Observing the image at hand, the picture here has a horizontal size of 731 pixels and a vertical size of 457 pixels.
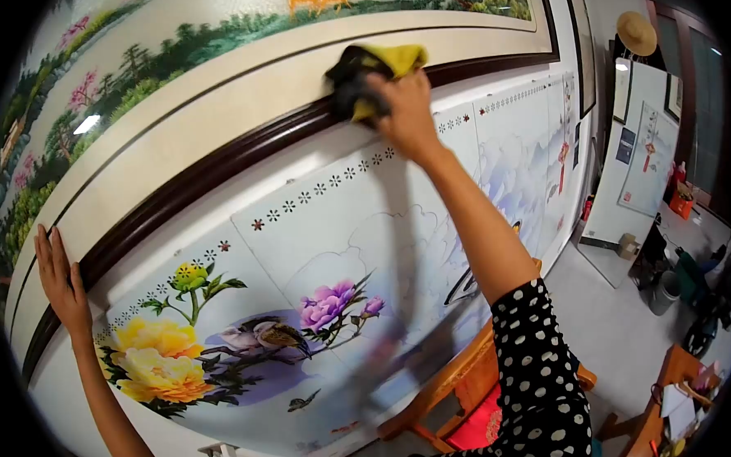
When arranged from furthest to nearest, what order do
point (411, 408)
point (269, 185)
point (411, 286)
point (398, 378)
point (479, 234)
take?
point (398, 378), point (411, 286), point (411, 408), point (269, 185), point (479, 234)

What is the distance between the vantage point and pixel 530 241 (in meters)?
0.958

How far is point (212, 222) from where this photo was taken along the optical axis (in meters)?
0.302

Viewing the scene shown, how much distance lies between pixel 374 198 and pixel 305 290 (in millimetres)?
197

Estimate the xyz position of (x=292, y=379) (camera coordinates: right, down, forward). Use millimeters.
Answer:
(-170, 348, 490)

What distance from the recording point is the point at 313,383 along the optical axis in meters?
0.533

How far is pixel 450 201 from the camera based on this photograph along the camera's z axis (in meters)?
0.313

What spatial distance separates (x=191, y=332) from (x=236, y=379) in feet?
0.538

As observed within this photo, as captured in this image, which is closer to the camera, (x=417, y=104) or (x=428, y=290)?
(x=417, y=104)

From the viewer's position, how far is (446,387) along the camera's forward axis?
46.2 cm

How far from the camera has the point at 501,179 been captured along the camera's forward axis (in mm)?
618

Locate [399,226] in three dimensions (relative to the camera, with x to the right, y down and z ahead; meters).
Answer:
(0.064, -0.003, 0.474)

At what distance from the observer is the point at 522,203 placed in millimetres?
764

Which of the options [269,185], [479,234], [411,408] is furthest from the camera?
[411,408]

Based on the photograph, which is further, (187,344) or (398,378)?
(398,378)

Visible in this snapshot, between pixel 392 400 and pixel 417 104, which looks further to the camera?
pixel 392 400

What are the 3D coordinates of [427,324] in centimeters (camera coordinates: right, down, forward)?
(18.0, 28.7, 69.9)

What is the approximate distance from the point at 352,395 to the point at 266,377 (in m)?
0.334

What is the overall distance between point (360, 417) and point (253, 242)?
2.751ft

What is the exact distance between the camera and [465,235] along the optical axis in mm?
311

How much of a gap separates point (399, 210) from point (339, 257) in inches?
5.38

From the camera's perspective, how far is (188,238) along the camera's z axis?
0.956 feet

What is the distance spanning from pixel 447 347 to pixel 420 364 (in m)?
0.131
